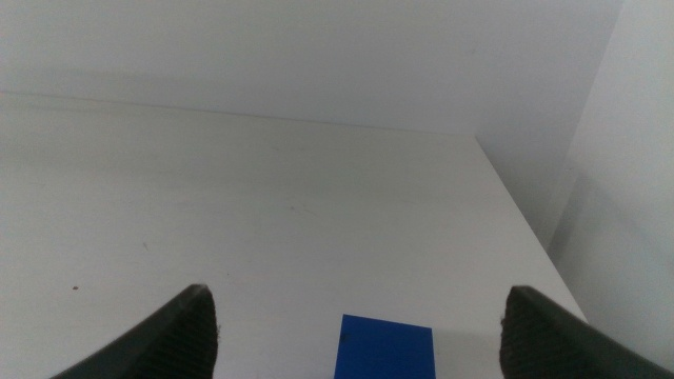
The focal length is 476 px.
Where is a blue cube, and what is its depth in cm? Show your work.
Position in the image: (387, 345)
Edges: (338, 347), (433, 347)
Size in pixels = 433 - 338 = 95 px
True size ≈ 5.1 cm
Depth = focal length × true size / size in pixels = 476 × 5.1 / 95 = 25.6 cm
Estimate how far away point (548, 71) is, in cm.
62.0
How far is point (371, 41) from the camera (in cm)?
60.0
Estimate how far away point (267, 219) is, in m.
0.429
